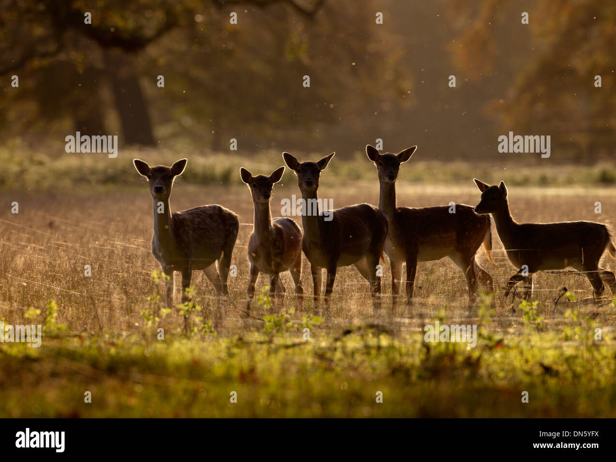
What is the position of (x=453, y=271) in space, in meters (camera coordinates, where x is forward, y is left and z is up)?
(12.84, -2.40, -0.67)

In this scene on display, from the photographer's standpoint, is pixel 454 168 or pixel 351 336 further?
pixel 454 168

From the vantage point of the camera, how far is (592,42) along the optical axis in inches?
1531

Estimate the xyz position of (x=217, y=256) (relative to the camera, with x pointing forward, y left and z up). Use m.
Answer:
(11.00, 1.28, -0.36)

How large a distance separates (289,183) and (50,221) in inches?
758

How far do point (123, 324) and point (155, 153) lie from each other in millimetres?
30464

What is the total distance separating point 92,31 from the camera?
2326cm

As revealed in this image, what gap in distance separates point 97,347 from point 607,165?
1606 inches

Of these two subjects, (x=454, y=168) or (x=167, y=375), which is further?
(x=454, y=168)

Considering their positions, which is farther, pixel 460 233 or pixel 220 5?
pixel 220 5

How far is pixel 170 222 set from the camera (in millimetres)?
10388

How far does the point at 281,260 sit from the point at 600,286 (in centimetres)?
443

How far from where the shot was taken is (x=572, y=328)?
832 centimetres

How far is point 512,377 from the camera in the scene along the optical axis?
21.1 ft

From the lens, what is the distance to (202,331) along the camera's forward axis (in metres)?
7.99

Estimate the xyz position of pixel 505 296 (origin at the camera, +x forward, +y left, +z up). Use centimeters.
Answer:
(1003, -254, -84)

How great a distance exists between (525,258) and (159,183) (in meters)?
5.06

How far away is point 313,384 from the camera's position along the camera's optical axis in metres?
5.95

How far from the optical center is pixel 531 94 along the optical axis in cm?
4792

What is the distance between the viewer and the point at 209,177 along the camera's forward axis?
33.7 m

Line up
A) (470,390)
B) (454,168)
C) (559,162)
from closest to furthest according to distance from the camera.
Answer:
1. (470,390)
2. (454,168)
3. (559,162)

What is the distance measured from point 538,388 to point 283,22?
43.0 meters

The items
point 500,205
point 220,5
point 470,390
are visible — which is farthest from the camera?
point 220,5
